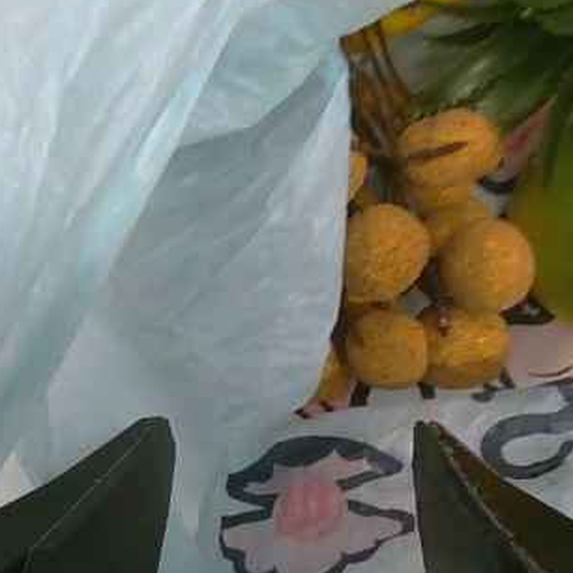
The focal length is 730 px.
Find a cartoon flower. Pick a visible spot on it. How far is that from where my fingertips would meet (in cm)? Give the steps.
Where the fingertips would meet: pixel (289, 433), depth ≈ 14.8 cm
Cartoon flower: pixel (291, 545), depth ≈ 15.8 cm
Ahead = object depth − fingertip depth = 15.8 − 14.8 = 1.0 cm
Right of the fingertips ≈ 0.0 cm
Down from the fingertips ≈ 2.6 cm
Total distance = √(ahead² + right² + down²) = √(1.0² + 0.0² + 2.6²) = 2.8 cm
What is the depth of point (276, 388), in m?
0.15
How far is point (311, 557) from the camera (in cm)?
15.8
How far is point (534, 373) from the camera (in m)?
0.26
